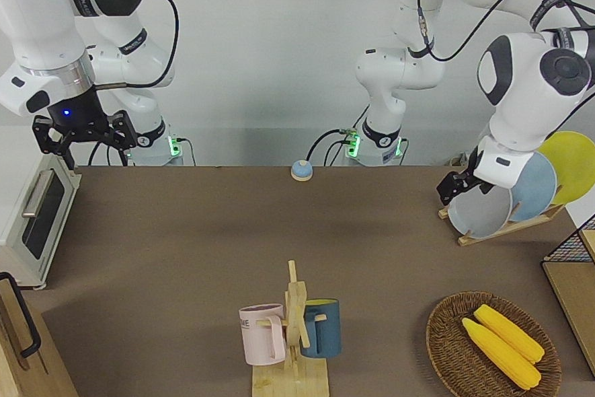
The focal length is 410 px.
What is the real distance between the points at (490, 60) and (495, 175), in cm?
18.0
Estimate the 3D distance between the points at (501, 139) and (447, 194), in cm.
16.3
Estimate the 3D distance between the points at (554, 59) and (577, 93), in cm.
5.5
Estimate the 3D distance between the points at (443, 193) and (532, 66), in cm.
28.6
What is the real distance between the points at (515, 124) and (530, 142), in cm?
4.9
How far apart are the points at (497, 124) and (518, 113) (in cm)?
5.3
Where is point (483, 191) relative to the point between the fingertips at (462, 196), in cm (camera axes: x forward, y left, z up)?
-0.2, -4.4, 1.0
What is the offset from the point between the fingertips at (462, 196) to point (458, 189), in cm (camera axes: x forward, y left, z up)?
-6.4, 3.9, 0.6
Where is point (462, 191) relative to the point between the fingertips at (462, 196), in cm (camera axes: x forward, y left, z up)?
-7.0, 3.3, 0.2
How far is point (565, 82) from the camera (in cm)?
55.8
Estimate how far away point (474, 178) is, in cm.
78.3
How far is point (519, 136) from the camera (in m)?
0.641
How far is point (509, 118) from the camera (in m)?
0.630
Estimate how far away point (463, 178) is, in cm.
78.3
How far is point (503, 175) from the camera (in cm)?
67.4
